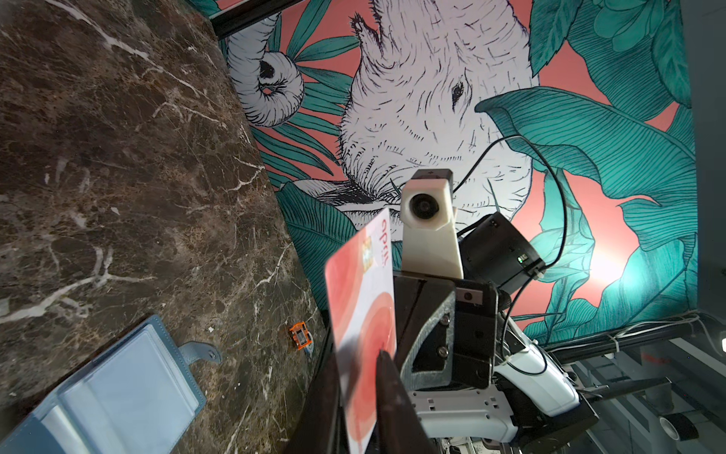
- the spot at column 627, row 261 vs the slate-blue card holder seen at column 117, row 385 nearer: slate-blue card holder seen at column 117, row 385
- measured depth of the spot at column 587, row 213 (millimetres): 629
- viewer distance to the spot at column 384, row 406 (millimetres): 68
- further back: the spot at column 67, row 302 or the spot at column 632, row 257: spot at column 632, row 257
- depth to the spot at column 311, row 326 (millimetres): 581
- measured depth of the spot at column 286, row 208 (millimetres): 687
